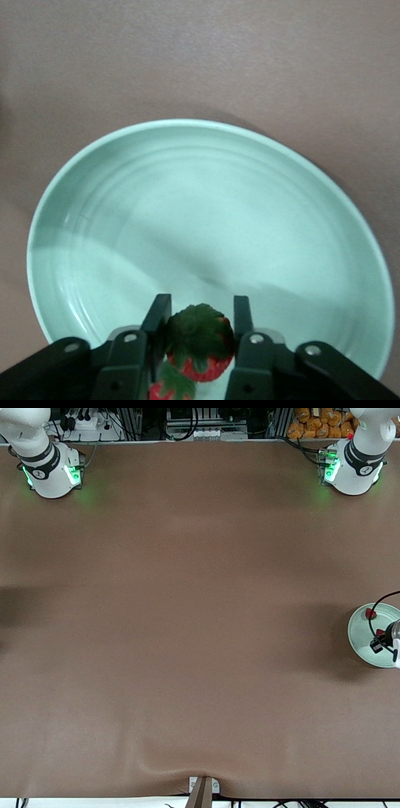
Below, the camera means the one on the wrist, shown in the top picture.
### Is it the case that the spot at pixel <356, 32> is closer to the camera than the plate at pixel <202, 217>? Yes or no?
Yes

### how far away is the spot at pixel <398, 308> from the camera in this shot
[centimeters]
16.5 cm from the camera.

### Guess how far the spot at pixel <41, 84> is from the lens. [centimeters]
Looks like 18.8 cm.

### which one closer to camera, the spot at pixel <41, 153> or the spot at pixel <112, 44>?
the spot at pixel <112, 44>

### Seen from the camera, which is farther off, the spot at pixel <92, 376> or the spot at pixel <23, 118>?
The spot at pixel <23, 118> is the more distant one.

